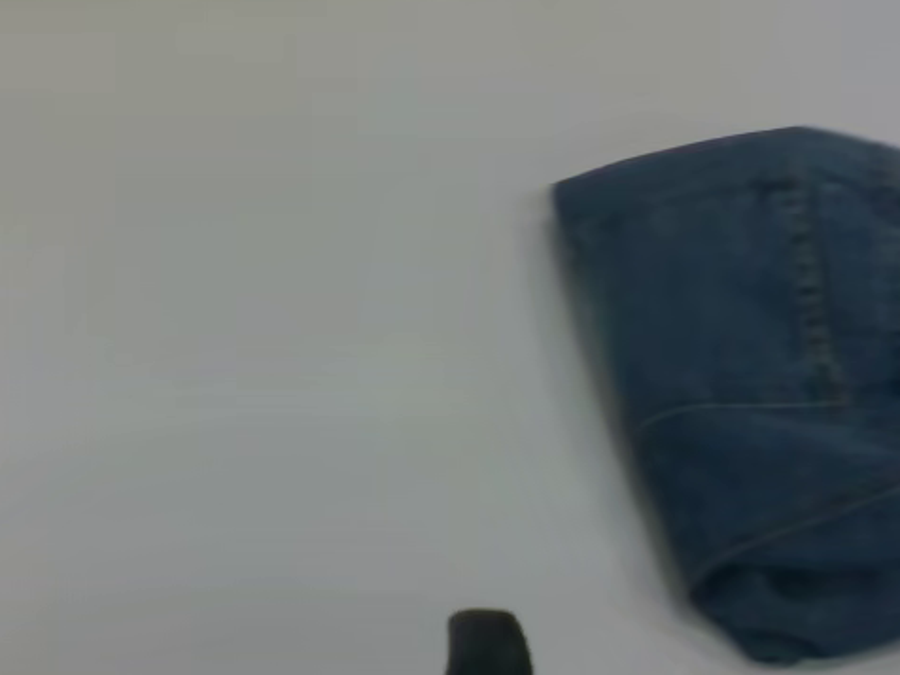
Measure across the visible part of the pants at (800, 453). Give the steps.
Real size ≈ 25.8 cm
Edges: (747, 135), (834, 657)
Size in pixels = √((834 - 747)² + (657 - 135)²) = 529 px
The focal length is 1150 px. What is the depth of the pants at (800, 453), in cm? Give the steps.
Distance from the camera = focal length × real size / size in pixels = 1150 × 25.8 / 529 = 56.1 cm
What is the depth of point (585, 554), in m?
0.534
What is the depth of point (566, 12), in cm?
73.9
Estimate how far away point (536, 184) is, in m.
0.660
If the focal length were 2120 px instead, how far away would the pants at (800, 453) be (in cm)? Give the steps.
Distance from the camera = focal length × real size / size in pixels = 2120 × 25.8 / 529 = 103.4 cm
